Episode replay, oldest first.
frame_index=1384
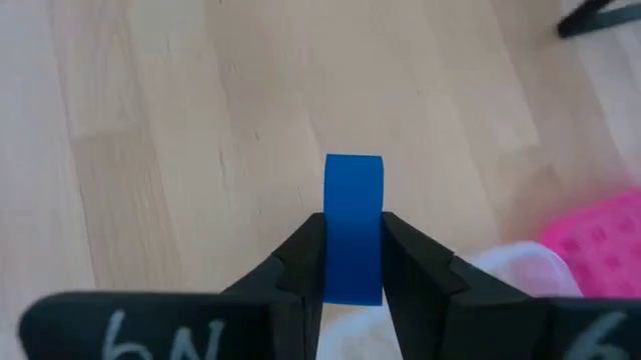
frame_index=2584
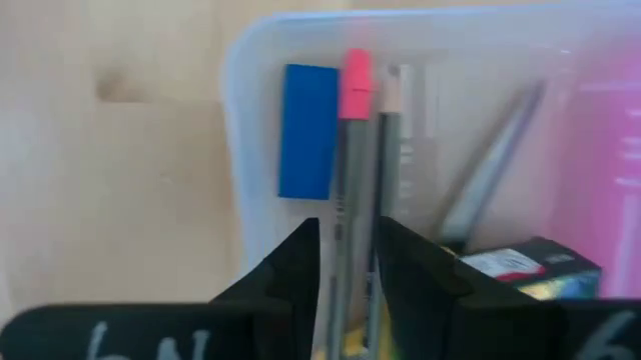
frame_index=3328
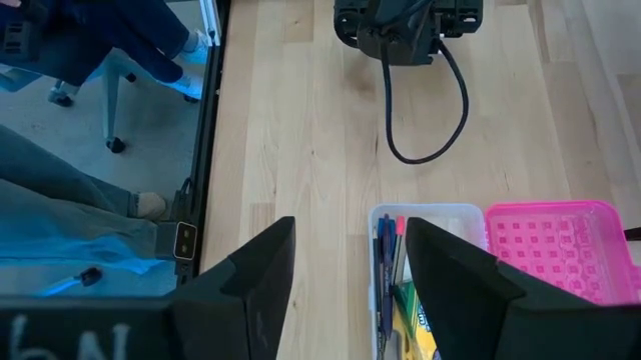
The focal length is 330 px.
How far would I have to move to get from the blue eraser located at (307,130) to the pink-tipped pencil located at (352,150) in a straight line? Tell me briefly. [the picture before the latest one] Looks like 1.8 cm.
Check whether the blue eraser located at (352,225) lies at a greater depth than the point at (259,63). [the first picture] nope
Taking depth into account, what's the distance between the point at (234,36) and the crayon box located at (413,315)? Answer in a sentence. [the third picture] They're about 48.6 cm apart.
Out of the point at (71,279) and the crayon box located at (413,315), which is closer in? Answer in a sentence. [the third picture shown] The crayon box located at (413,315) is the nearer one.
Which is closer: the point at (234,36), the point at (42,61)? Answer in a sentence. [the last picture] That's the point at (234,36).
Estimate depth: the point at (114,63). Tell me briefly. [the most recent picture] Roughly 129.7 cm.
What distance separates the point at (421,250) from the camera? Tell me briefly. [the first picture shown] Approximately 8.0 cm.
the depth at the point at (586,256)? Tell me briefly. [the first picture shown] 19.0 cm, roughly.
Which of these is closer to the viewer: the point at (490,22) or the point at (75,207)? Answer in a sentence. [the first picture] The point at (75,207) is closer.
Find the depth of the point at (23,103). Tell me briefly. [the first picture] 19.2 cm or so.
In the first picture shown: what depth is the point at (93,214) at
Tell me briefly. Close to 18.4 cm.
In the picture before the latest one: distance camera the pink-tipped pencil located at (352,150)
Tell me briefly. 11.8 cm or so.
